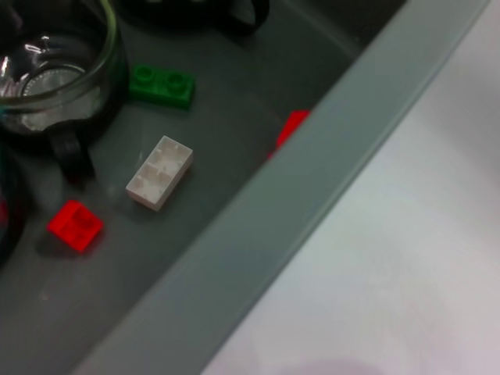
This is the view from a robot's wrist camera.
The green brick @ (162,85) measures 18 millimeters across.
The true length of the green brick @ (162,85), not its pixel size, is 32 millimeters.
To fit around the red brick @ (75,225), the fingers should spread 19 millimeters.
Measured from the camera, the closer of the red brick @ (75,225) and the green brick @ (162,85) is the red brick.
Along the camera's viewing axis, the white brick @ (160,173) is 218 millimeters out.
